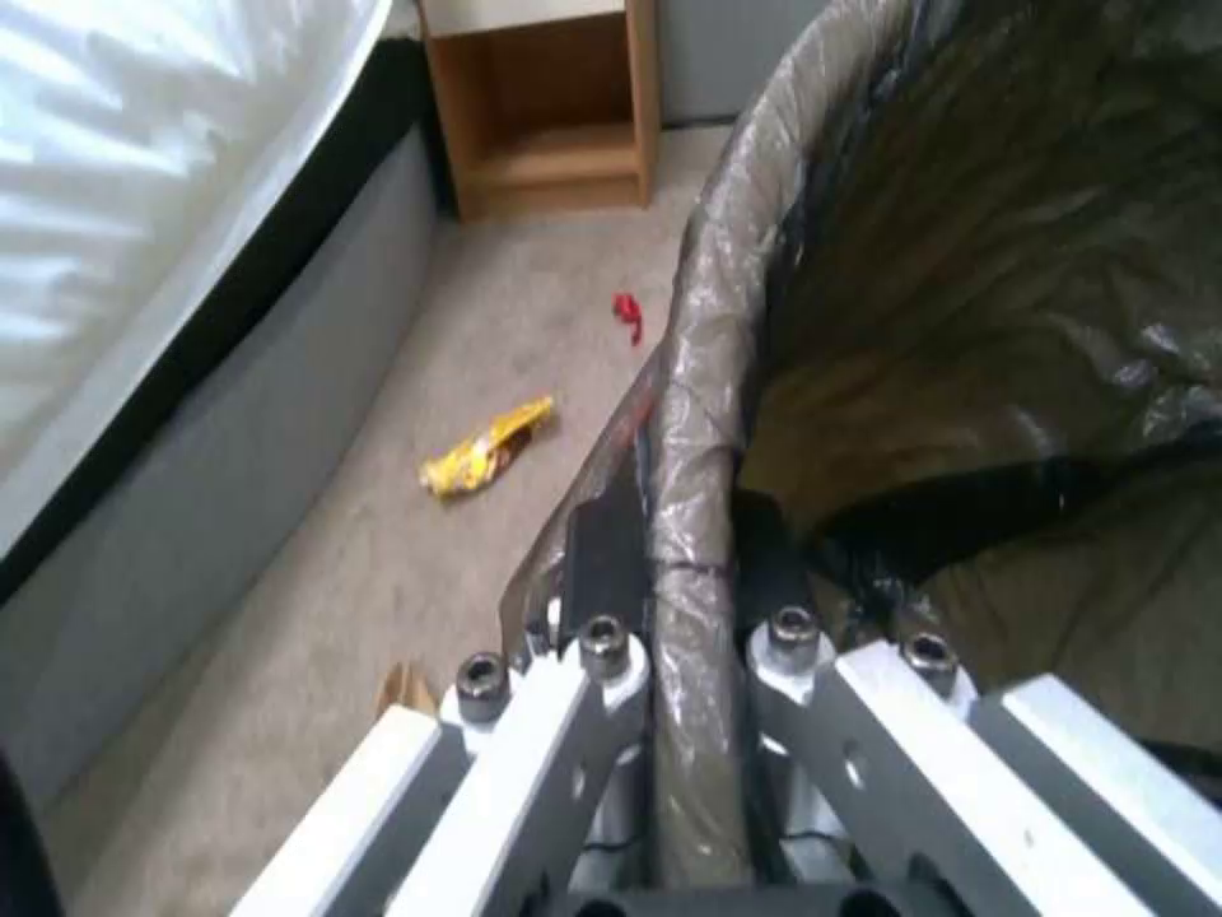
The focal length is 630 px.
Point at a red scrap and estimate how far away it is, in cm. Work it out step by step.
Position in the image: (626, 317)
Endpoints: (617, 293), (642, 335)
Apparent span = sqrt((642 - 617)**2 + (335 - 293)**2) = 49 px
Actual span ~ 7.6 cm
Depth = focal length * actual span / apparent span = 630 * 7.6 / 49 = 97.7 cm
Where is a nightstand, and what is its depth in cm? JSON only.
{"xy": [549, 116], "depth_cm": 140.8}
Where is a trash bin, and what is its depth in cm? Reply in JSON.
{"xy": [714, 331], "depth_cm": 11.9}
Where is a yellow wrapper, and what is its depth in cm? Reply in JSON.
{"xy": [490, 446], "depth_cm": 83.1}
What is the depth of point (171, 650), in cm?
63.2
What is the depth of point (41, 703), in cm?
52.9
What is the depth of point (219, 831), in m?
0.544
